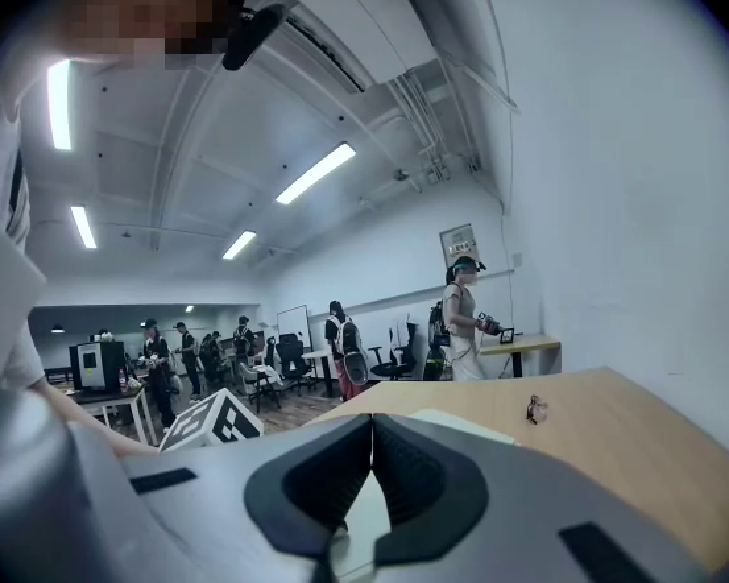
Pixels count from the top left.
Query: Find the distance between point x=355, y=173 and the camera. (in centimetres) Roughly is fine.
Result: 295 cm.
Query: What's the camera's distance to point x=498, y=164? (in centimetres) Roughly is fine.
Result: 172 cm.
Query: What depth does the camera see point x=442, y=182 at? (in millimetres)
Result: 2826 mm.
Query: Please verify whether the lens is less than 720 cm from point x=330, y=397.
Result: Yes.
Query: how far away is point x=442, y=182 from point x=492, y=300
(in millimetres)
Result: 1931 mm.
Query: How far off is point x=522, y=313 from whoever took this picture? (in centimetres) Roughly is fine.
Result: 216 cm.
